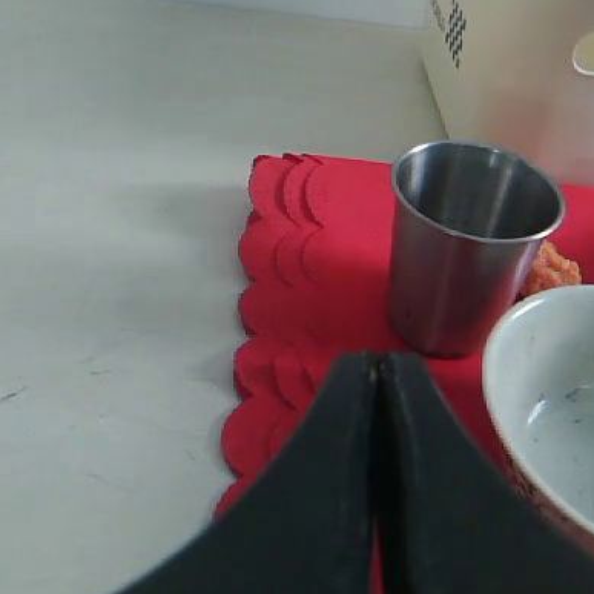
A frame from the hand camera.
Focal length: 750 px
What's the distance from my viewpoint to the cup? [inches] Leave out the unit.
11.6

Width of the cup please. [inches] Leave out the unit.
2.4

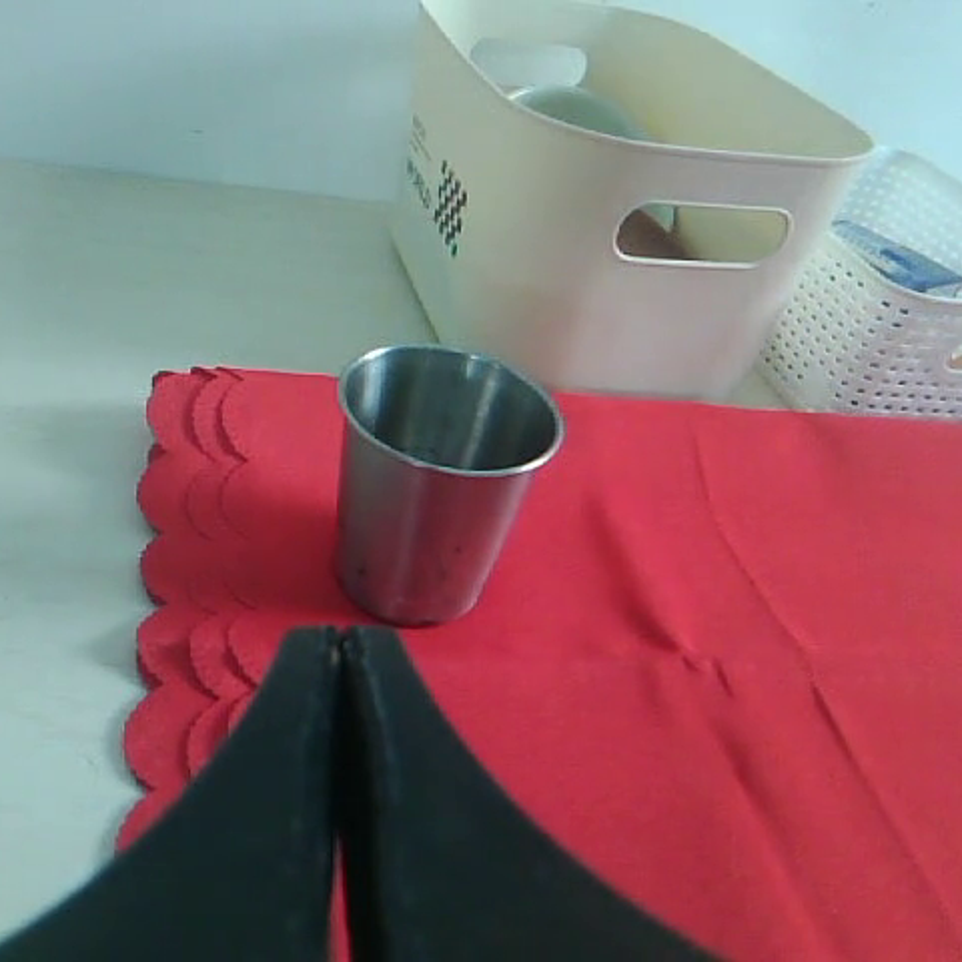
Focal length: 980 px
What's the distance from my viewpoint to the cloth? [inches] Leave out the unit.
14.9

